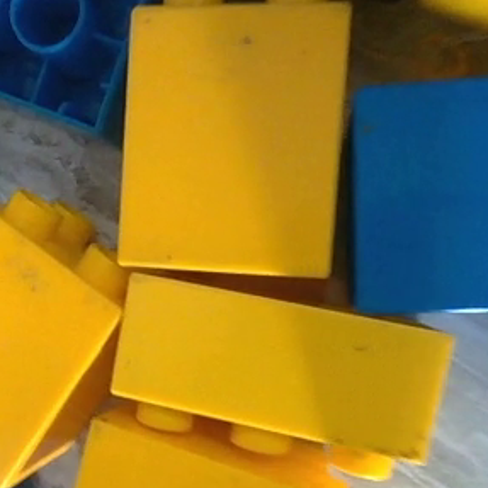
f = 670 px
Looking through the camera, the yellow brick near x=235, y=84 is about 10cm away.
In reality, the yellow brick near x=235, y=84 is 3cm wide.
